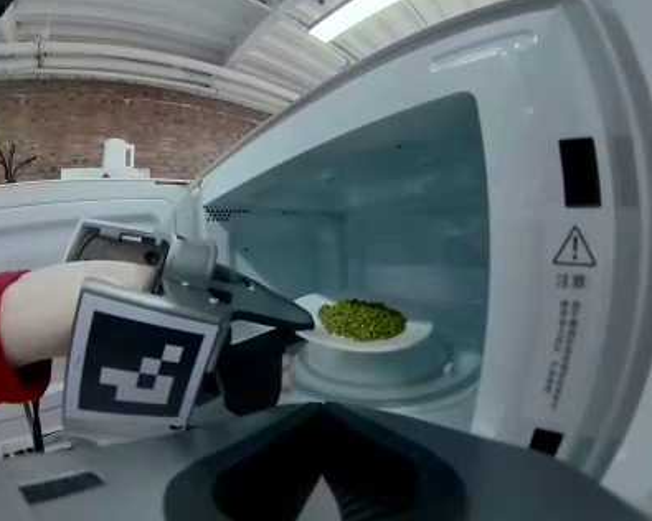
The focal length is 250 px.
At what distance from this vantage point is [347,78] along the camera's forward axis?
0.102 meters

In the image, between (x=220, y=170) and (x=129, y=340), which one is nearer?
(x=129, y=340)

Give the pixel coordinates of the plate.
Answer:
(413, 335)

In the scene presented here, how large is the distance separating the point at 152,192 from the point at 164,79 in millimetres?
2361

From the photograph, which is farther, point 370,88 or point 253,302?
point 253,302

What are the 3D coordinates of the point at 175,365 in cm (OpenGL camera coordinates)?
(-6.3, -4.3, -9.0)

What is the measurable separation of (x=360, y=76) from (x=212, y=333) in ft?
0.427

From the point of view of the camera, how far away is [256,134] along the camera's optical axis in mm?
161

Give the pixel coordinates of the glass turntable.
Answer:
(390, 366)

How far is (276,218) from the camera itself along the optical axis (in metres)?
0.337

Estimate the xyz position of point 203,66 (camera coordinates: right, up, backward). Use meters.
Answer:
(-0.971, 1.585, -1.629)

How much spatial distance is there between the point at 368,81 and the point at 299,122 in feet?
0.154

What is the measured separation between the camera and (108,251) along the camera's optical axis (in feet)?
0.426

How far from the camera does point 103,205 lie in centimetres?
18.6

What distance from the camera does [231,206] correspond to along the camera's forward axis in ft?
0.908

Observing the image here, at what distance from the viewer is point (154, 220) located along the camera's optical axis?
0.225 m

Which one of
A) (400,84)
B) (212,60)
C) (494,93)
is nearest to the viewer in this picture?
(494,93)

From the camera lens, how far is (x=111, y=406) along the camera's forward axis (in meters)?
0.073
